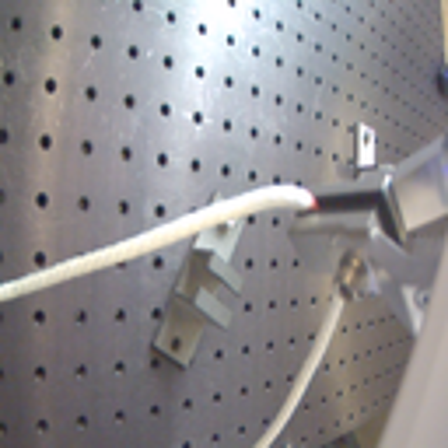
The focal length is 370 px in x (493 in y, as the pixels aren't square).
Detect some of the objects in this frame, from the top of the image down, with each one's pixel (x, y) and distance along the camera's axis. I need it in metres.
1. metal bracket: [365, 152]; 0.351 m
2. metal bracket: [194, 306]; 0.216 m

